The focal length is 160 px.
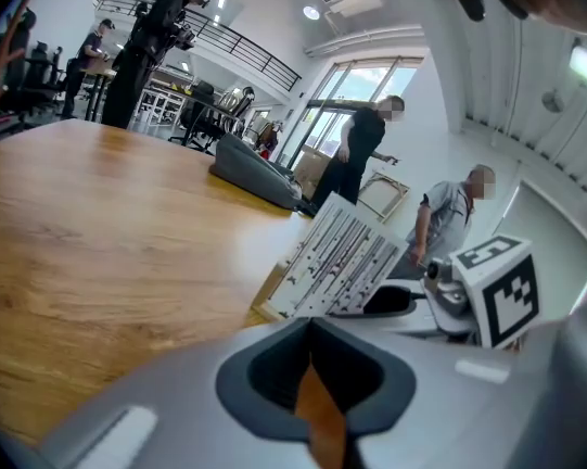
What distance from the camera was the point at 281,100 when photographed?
480.5cm

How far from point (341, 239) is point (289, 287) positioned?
0.069m

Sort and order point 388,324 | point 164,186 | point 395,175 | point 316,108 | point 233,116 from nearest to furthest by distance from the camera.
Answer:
1. point 388,324
2. point 164,186
3. point 233,116
4. point 395,175
5. point 316,108

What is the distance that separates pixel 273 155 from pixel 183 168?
4.991m

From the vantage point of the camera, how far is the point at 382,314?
0.390ft

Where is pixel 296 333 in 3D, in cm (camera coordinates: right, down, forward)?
(0.1, 5.8, 8.7)

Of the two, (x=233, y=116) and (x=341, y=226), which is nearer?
(x=341, y=226)

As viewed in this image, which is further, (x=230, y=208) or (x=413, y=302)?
(x=230, y=208)

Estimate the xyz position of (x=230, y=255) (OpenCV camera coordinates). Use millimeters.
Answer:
(-88, 29, 222)

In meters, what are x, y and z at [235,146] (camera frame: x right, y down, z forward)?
(-0.173, -0.262, 0.444)

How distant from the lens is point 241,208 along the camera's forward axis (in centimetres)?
36.5

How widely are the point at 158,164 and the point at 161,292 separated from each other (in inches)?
14.75

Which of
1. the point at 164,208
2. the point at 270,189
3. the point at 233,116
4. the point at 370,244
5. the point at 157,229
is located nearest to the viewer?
the point at 370,244

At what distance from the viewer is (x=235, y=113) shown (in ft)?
6.015

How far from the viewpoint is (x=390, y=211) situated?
2184 mm

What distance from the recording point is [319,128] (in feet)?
13.075

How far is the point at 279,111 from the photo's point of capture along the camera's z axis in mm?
5080

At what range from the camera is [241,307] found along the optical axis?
16.2 cm

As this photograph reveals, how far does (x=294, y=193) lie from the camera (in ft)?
1.759

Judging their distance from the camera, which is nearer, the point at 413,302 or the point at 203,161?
the point at 413,302

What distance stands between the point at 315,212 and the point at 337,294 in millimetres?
504

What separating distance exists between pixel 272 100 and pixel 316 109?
1.923m

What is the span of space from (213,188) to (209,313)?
1.076 feet
